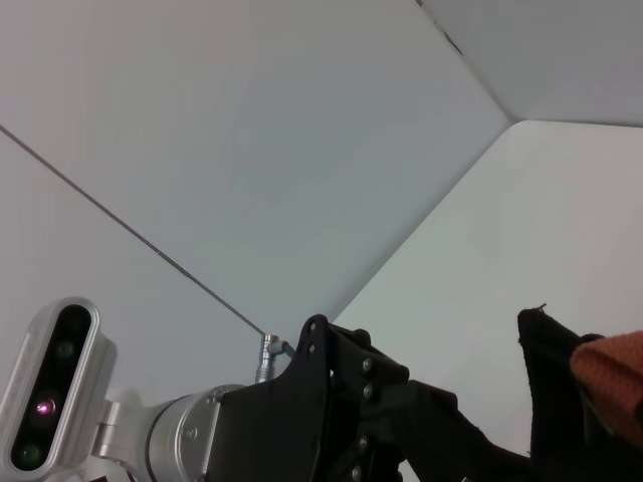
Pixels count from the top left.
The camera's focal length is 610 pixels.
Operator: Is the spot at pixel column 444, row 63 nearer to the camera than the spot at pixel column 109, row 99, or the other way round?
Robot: The spot at pixel column 109, row 99
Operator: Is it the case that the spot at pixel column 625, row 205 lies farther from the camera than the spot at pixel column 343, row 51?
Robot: No
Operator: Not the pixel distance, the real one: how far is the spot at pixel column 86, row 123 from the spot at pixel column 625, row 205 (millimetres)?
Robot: 492 millimeters
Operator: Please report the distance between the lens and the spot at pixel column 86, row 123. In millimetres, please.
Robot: 591 millimeters
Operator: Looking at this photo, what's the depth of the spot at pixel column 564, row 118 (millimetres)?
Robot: 665 millimeters
